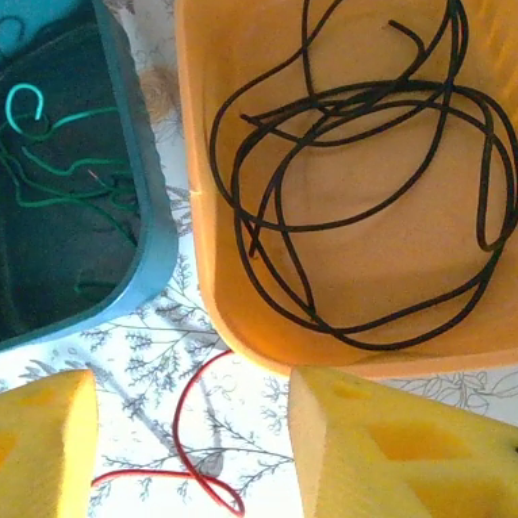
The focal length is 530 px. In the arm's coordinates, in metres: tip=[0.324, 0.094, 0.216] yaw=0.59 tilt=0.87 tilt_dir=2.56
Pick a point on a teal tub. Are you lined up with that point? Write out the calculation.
Teal tub: pixel (144, 221)
Spot straight below the gripper: (359, 384)
Error right in the picture ≈ -0.086 m
Error up in the picture ≈ 0.079 m
Picture right, in the arm's axes = (cos(yaw), sin(yaw)) = (cos(0.59), sin(0.59)) = (0.831, 0.556)
Picture up, in the arm's axes = (-sin(yaw), cos(yaw)) = (-0.556, 0.831)
Move = error right × picture right + error up × picture up = -0.086 × (0.831, 0.556) + 0.079 × (-0.556, 0.831) = (-0.115, 0.018) m
New position = tip + move = (0.324, 0.094) + (-0.115, 0.018) = (0.209, 0.112) m
Distance to move = √((-0.115)² + 0.018²) = 0.116 m
Lined up (within 0.02 m)? 0.116 ≥ 0.02, so no
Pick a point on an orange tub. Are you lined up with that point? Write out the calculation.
Orange tub: pixel (190, 139)
Spot straight below the gripper: (359, 384)
Error right in the picture ≈ -0.059 m
Error up in the picture ≈ 0.118 m
Picture right, in the arm's axes = (cos(yaw), sin(yaw)) = (cos(0.59), sin(0.59)) = (0.831, 0.556)
Picture up, in the arm's axes = (-sin(yaw), cos(yaw)) = (-0.556, 0.831)
Move = error right × picture right + error up × picture up = -0.059 × (0.831, 0.556) + 0.118 × (-0.556, 0.831) = (-0.115, 0.065) m
New position = tip + move = (0.324, 0.094) + (-0.115, 0.065) = (0.209, 0.159) m
Distance to move = √((-0.115)² + 0.065²) = 0.132 m
Lined up (within 0.02 m)? 0.132 ≥ 0.02, so no
